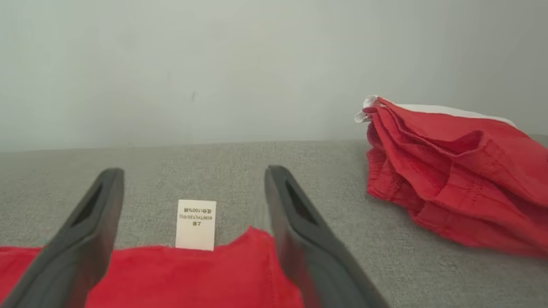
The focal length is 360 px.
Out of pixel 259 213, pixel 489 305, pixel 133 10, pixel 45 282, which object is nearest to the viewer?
pixel 45 282

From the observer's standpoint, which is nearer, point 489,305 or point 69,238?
point 69,238

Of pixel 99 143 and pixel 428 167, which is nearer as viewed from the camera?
pixel 428 167

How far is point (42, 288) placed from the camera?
6.2 centimetres

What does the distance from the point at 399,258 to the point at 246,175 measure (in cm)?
13.4

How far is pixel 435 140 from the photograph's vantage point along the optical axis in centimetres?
24.9

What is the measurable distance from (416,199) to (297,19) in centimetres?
28.5

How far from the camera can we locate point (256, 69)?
0.485m

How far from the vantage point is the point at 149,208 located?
272 mm

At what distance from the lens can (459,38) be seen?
1.569 feet

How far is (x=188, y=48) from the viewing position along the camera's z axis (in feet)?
1.528

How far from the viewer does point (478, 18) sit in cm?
46.8

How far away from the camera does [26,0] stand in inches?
16.47

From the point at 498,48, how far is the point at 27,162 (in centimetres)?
57.0

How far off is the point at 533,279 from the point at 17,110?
624 millimetres

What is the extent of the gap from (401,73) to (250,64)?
19.7 cm

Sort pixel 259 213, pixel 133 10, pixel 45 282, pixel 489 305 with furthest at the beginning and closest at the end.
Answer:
1. pixel 133 10
2. pixel 259 213
3. pixel 489 305
4. pixel 45 282

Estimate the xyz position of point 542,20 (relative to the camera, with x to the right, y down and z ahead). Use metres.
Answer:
(0.317, -0.160, 0.472)

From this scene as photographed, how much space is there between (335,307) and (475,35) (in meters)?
0.502

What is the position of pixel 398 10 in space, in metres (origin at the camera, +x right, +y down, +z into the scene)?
(0.149, -0.174, 0.458)

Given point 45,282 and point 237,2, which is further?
point 237,2

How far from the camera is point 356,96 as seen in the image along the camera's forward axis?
0.512 meters

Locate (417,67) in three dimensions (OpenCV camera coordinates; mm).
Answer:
(182, -112, 496)
